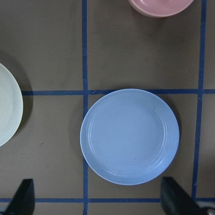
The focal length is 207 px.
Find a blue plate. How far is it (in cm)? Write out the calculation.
Pixel: (130, 135)
Edge pixels: (80, 136), (179, 136)
Span in pixels = 179 - 80 = 99 px
Physical span ≈ 20.3 cm
Distance = focal length × physical span / span in pixels = 207 × 20.3 / 99 = 42.4 cm
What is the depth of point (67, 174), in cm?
45.9
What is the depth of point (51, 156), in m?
0.455
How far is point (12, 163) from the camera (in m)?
0.457
